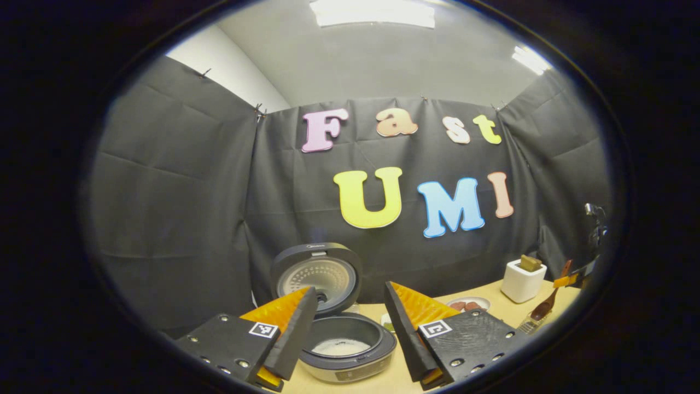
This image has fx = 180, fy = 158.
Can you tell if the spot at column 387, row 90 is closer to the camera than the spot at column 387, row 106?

No

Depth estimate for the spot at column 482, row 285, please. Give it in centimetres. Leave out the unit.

68.9

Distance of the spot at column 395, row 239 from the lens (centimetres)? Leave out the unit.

82.2

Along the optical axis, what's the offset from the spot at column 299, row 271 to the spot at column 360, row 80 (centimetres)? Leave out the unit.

178.8

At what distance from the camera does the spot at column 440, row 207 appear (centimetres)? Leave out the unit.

83.1

